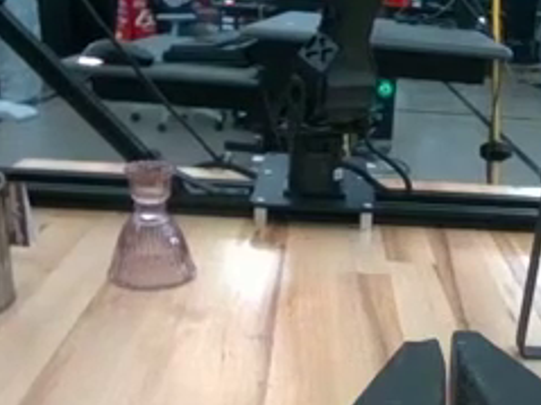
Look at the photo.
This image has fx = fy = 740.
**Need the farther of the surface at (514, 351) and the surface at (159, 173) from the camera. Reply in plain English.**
The surface at (159, 173) is further away.

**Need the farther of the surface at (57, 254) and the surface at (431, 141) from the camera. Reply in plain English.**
The surface at (431, 141) is further away.

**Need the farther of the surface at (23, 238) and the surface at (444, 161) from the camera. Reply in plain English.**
The surface at (444, 161) is further away.

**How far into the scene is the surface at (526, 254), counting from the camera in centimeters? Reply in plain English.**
Roughly 66.7 centimetres from the viewpoint.

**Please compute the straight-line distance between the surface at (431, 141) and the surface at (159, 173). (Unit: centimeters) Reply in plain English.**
Just about 250.1 centimetres.

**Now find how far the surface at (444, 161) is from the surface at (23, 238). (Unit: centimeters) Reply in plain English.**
Somewhere around 215.4 centimetres.

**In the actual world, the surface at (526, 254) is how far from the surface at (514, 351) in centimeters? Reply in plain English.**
It comes to 19.9 centimetres.

